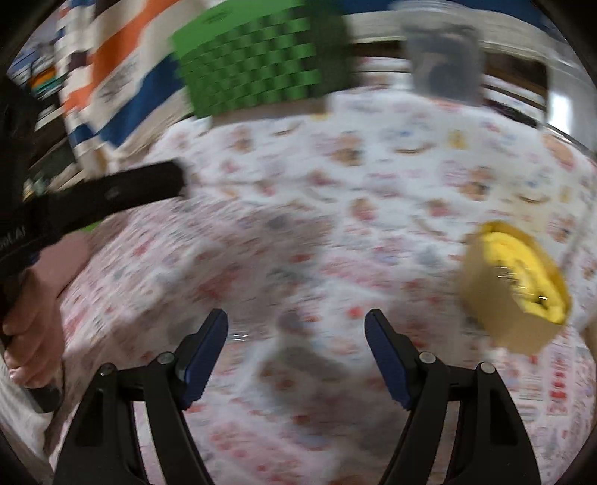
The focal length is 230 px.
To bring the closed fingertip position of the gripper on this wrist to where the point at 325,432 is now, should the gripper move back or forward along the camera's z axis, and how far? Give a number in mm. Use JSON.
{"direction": "back", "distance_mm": 28}

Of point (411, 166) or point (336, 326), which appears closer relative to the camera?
point (336, 326)

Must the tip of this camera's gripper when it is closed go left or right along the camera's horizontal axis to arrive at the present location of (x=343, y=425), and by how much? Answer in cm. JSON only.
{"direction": "right", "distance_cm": 2.6}

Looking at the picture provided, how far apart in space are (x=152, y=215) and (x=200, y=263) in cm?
23.3

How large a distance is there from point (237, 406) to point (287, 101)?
0.861 feet

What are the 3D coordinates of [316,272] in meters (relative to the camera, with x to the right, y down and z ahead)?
(0.017, 0.018, 0.202)

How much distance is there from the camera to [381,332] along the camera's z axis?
9.0cm

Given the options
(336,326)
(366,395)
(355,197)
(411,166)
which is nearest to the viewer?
(366,395)

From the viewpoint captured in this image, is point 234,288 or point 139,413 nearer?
point 139,413

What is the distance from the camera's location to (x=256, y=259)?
22.8 centimetres

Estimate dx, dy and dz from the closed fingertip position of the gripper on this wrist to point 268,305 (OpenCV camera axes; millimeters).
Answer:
(-24, 7, 52)

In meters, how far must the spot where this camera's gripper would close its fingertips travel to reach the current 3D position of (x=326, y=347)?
0.038

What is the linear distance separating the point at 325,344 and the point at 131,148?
1.580 ft

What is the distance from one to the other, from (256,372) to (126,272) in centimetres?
23.3

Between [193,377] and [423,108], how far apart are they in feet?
0.748

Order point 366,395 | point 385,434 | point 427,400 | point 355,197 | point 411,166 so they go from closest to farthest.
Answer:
point 427,400 < point 385,434 < point 366,395 < point 411,166 < point 355,197

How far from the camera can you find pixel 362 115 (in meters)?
0.172

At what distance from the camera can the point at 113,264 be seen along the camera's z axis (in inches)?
10.54

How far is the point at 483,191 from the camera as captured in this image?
0.508 feet

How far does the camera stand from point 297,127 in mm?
208

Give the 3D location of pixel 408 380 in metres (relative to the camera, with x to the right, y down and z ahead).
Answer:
(0.038, 0.044, 0.063)

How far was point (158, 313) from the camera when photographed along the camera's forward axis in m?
0.184

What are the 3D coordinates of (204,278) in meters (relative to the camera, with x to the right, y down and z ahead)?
(-0.092, 0.027, 0.215)

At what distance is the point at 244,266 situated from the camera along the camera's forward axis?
22.2 centimetres

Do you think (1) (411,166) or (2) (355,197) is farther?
(2) (355,197)

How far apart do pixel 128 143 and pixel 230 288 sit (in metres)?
0.386

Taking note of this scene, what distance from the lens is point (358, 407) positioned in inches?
4.36
